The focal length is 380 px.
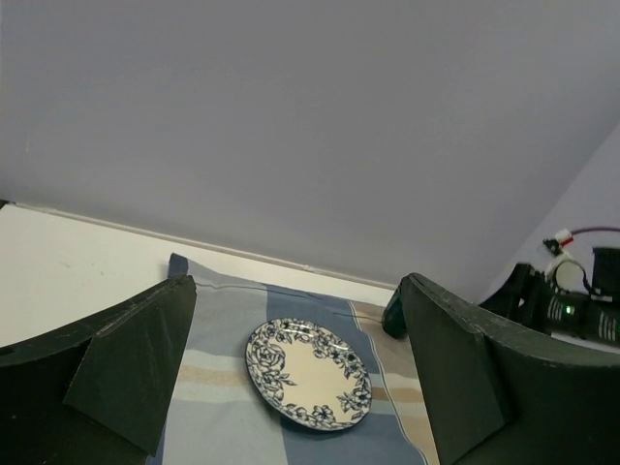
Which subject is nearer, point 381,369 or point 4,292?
point 4,292

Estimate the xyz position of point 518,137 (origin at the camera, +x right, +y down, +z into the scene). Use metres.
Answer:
(0.456, -0.223, 0.832)

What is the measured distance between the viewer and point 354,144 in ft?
2.502

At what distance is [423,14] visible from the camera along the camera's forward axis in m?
0.650

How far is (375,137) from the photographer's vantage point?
0.762m

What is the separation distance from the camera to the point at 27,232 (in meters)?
0.621

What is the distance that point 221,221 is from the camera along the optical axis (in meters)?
0.798

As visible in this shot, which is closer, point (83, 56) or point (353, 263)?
point (83, 56)

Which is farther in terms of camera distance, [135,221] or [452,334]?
[135,221]

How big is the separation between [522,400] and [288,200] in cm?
75.1

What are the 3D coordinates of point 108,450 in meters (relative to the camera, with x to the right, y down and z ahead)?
(-0.048, 0.051, 0.089)

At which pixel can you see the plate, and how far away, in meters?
(308, 372), 0.607 meters

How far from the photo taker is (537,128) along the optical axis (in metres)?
0.828

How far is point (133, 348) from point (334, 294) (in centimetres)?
76.0

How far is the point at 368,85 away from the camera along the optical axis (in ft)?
2.300

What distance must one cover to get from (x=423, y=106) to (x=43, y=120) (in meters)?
0.682

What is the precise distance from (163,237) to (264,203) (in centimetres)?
21.6

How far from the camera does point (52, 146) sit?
0.648 m
